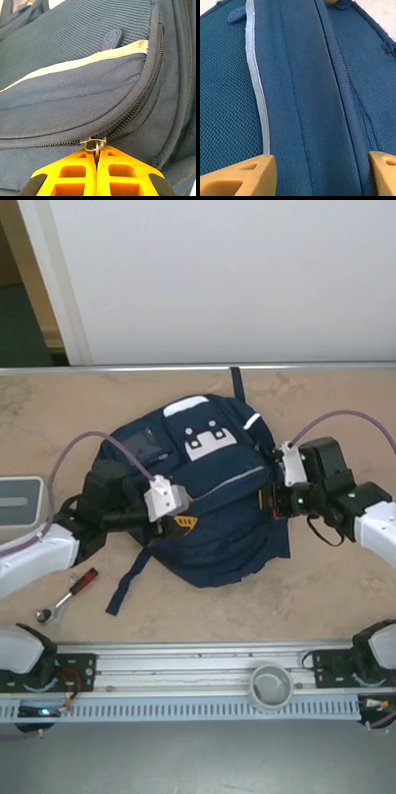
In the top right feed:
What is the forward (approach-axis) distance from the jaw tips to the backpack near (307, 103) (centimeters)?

Looks like 2.7 cm.

